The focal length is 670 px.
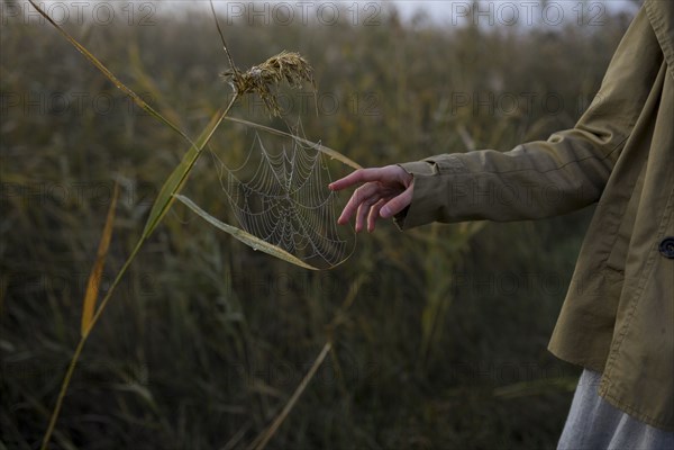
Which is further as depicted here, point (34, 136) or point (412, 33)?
point (412, 33)

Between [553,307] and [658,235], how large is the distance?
1.80 m

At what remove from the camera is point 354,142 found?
3.26 meters

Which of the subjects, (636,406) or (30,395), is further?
(30,395)

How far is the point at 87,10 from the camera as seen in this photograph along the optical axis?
162 inches

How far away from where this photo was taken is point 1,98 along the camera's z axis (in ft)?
10.5

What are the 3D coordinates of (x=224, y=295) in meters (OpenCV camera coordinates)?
(-0.38, 0.24, 2.29)

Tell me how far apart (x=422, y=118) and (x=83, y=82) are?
1927mm

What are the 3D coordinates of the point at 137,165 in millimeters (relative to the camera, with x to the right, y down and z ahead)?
(-1031, -305, 3480)

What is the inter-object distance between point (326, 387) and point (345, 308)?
294 mm

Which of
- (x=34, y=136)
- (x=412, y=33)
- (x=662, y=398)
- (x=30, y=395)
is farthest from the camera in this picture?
(x=412, y=33)

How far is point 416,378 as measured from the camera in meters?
2.59

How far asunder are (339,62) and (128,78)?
130 cm

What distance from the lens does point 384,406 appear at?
2.50 metres

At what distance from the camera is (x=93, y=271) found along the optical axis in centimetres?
157

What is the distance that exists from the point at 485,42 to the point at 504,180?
3.28 meters

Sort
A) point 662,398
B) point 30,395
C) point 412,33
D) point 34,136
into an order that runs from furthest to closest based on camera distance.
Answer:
point 412,33 → point 34,136 → point 30,395 → point 662,398

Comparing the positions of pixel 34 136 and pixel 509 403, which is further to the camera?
pixel 34 136

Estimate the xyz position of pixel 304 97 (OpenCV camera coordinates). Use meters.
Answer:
(-0.17, -0.68, 3.61)

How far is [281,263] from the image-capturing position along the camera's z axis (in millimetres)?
2869

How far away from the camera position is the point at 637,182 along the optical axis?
1.27 m

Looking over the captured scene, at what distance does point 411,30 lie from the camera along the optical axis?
4453mm

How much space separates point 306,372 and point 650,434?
150 centimetres
